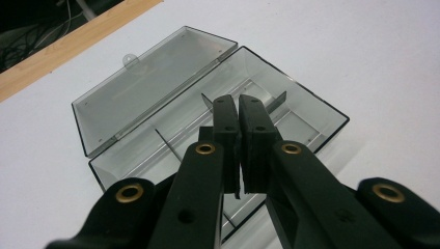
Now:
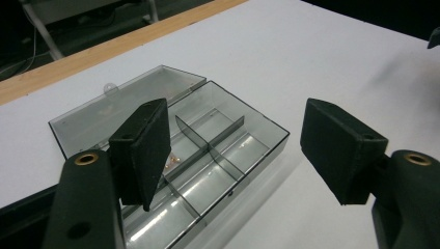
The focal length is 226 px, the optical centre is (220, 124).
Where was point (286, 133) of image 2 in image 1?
[345, 118]
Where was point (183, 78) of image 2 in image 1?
[210, 42]
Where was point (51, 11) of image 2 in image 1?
out of view
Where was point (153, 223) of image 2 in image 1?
hidden
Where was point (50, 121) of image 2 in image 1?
[73, 102]
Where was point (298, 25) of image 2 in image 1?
out of view
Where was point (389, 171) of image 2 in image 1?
on the gripper
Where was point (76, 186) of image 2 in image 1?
on the gripper
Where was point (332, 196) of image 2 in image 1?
hidden
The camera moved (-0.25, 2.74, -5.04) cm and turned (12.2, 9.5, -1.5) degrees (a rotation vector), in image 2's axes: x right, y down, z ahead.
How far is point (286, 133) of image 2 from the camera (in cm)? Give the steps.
In image 1: (345, 118)
Lens distortion: small
Corrected for the turn = (345, 118) rotated by (-12.2, -9.5, 1.5) degrees = (301, 168)
Shift in y = 168 - 133 = 35 px
Pixels from centre = 168 - 124 = 44 px
Depth = (focal length * move down - pixels from centre * move ahead) / shift = (226 * 2.74 - 44 * (-5.04)) / 35 = (619.24 - (-221.76)) / 35 = 841 / 35 = 24.0 cm
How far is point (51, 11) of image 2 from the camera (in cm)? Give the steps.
In image 1: out of view, so can't triangulate
Depth ~ 138.1 cm
